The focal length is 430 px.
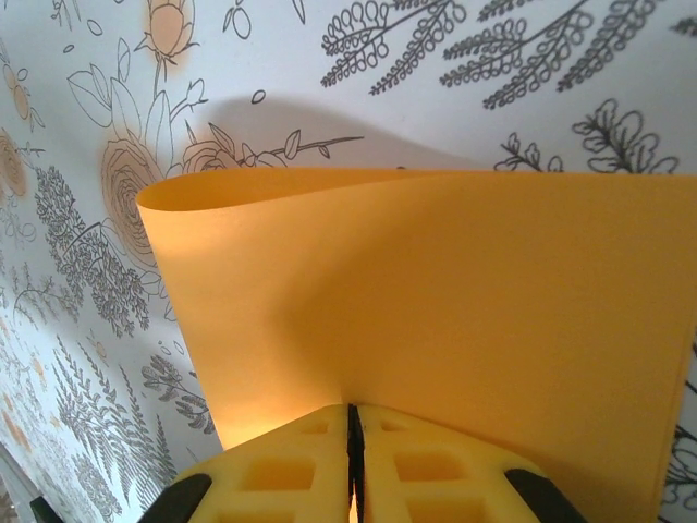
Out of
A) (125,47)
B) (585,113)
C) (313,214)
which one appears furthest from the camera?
(125,47)

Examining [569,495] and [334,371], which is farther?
[334,371]

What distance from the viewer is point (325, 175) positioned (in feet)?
0.242

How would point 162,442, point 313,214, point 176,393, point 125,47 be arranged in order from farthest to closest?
1. point 162,442
2. point 176,393
3. point 125,47
4. point 313,214

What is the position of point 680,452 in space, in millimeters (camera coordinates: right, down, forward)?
(44, 25, 56)

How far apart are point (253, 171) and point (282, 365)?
0.042 metres

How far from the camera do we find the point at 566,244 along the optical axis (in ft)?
0.180

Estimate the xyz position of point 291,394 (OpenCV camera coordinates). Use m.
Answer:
(-0.014, 0.030, 0.097)

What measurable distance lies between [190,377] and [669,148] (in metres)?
0.136

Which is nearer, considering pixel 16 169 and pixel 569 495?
pixel 569 495

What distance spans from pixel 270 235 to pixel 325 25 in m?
0.037

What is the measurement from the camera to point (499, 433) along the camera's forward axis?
71mm

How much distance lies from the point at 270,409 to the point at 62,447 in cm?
28.2

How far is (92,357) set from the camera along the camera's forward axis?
0.195 meters

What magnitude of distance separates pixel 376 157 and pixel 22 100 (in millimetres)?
158

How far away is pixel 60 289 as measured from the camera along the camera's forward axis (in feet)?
0.634

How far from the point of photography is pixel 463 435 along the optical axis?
7.3 centimetres

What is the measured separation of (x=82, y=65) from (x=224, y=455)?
0.386ft

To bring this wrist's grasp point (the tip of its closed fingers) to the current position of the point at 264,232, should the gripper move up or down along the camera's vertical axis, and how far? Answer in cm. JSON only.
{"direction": "up", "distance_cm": 4.1}

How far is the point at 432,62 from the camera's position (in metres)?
0.061

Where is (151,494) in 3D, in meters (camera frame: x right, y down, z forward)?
(-0.096, 0.112, 0.202)

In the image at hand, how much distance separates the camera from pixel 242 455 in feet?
0.220

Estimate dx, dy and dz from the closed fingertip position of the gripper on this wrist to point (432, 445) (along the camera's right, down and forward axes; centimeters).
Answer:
(1.2, -0.5, -2.3)

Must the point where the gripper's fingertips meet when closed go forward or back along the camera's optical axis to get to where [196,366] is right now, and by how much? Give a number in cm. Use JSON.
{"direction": "forward", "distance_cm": 1.9}

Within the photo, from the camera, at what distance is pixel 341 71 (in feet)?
0.230

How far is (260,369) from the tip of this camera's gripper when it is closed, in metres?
0.025

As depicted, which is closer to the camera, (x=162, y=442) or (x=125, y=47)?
(x=125, y=47)
